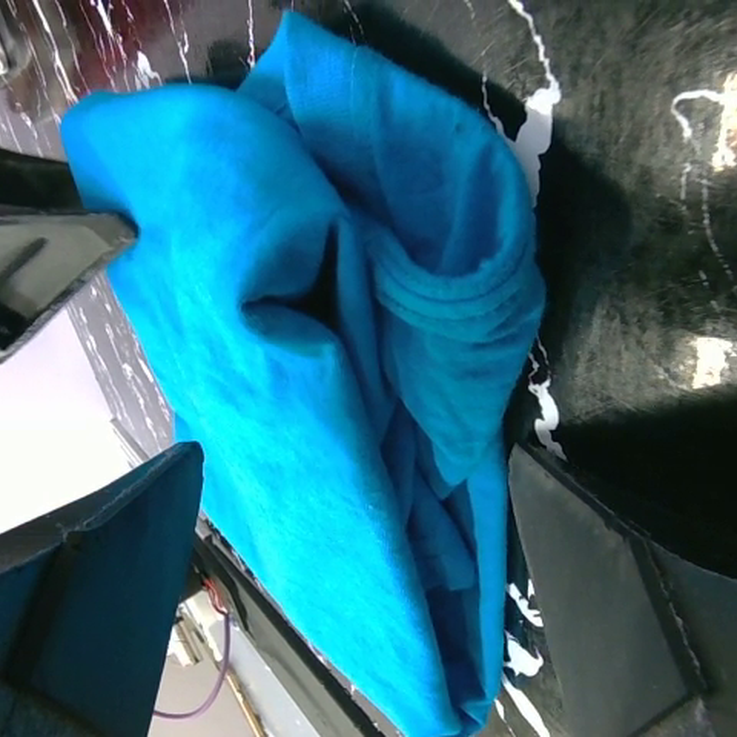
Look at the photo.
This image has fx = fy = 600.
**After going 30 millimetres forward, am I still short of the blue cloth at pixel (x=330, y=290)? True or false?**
False.

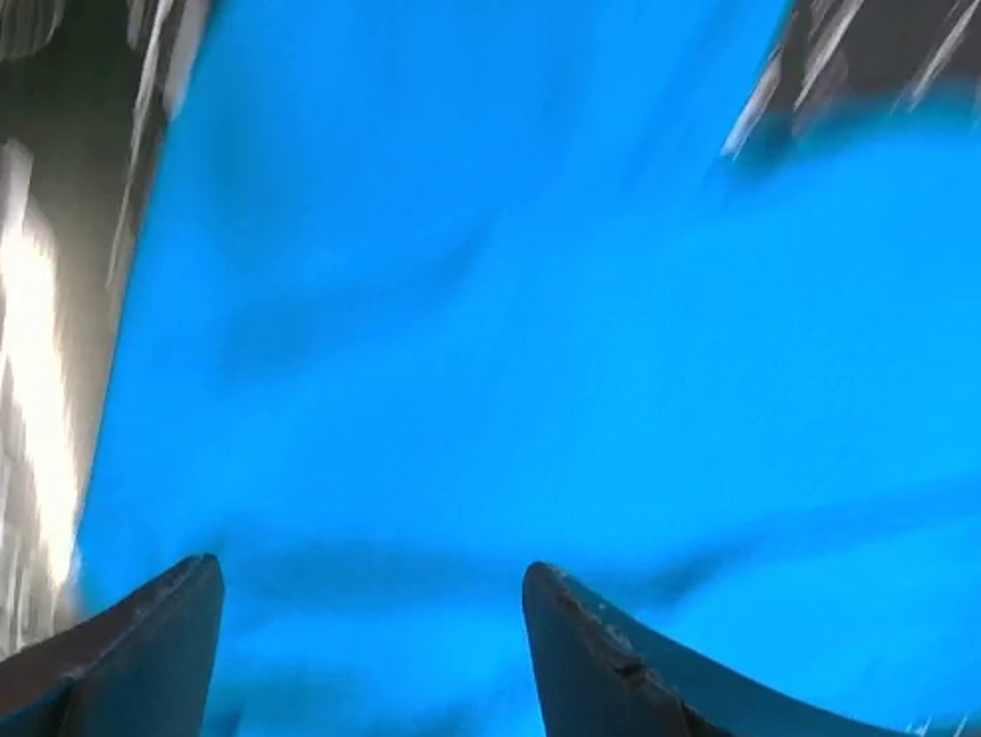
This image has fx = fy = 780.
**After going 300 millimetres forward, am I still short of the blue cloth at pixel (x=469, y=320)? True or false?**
False.

